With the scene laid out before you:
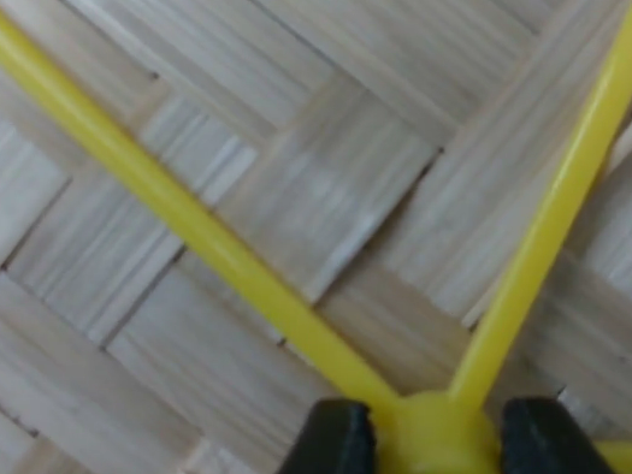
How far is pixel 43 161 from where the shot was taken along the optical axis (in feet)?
0.368

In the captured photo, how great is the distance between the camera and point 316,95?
10.8 cm

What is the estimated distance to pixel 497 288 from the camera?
0.360 feet

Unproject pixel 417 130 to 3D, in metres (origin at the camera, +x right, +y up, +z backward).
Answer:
(0.010, 0.011, -0.108)

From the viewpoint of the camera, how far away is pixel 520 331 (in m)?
0.111

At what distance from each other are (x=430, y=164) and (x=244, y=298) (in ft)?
0.076

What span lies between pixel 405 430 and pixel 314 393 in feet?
0.041

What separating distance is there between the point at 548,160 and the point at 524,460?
0.096 ft

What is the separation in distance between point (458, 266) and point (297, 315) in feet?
0.055

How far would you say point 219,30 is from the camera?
0.353 ft

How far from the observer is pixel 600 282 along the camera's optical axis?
0.110 m

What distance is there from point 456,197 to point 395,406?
22 millimetres

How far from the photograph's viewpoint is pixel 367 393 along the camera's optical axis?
0.360ft

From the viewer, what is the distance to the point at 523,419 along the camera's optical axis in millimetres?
108

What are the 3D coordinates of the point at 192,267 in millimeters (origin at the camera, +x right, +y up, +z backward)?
(-12, -3, -112)

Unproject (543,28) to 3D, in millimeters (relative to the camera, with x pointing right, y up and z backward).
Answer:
(23, 21, -106)

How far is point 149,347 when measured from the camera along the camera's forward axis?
0.374 feet
